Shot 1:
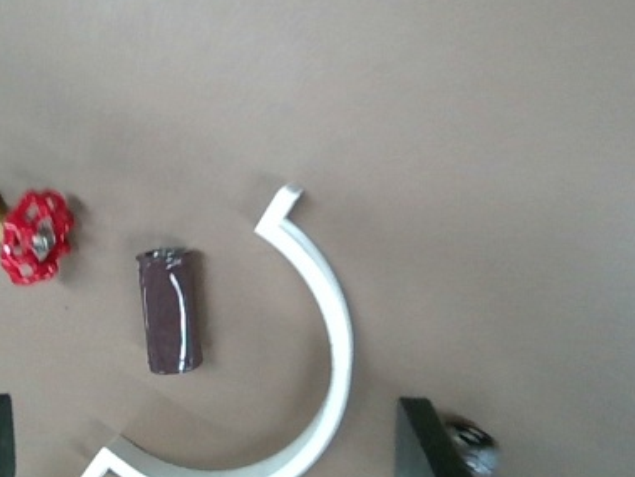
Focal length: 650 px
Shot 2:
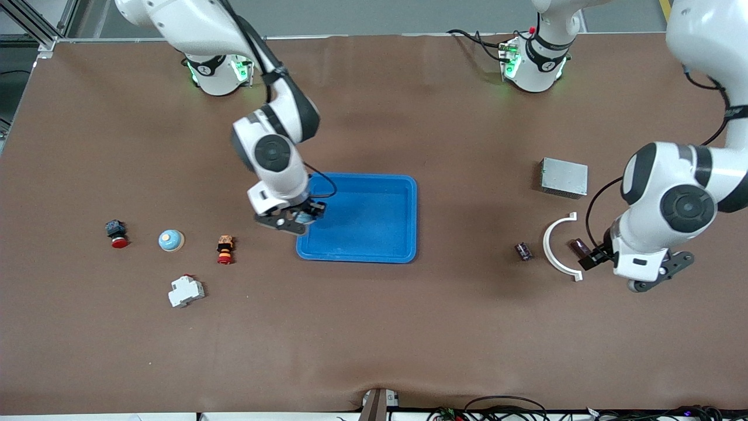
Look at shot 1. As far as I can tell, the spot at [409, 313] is 344 millimetres from the camera.
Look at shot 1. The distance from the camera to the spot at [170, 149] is 341 millimetres.
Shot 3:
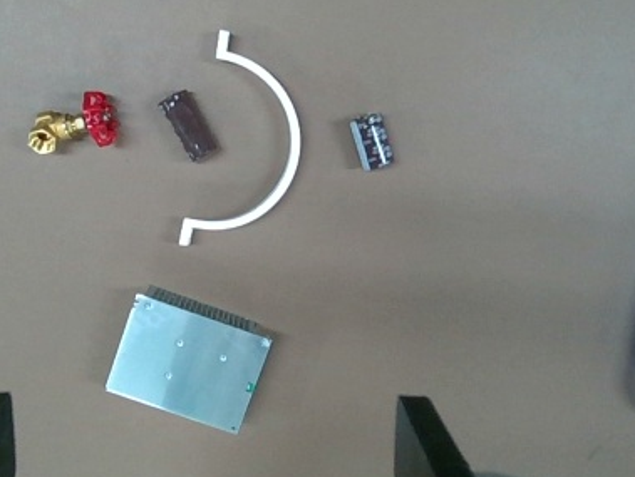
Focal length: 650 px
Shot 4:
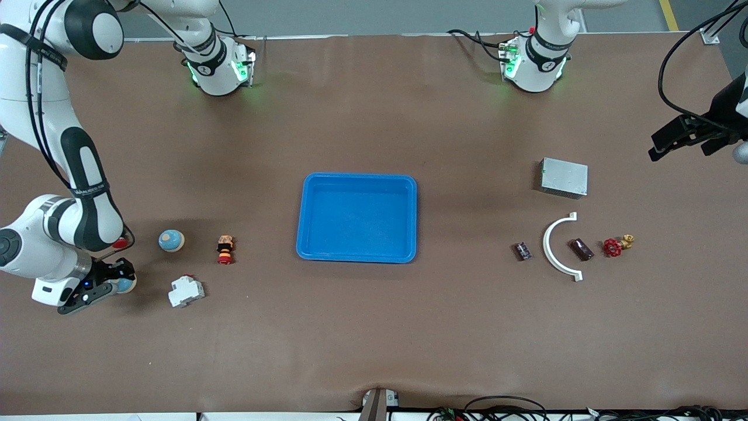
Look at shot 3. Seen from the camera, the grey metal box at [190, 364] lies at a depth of 596 millimetres.
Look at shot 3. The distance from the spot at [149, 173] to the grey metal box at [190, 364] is 180 millimetres.
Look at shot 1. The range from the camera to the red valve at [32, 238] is 314 millimetres.
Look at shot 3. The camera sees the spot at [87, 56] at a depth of 567 millimetres.
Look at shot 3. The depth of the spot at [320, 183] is 611 millimetres.
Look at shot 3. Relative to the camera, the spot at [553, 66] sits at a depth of 612 millimetres.
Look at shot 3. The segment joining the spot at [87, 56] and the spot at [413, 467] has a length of 527 millimetres.
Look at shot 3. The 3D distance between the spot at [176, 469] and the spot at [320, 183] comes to 318 millimetres.
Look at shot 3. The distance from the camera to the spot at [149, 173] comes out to 593 millimetres.
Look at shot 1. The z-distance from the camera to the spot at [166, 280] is 328 millimetres.
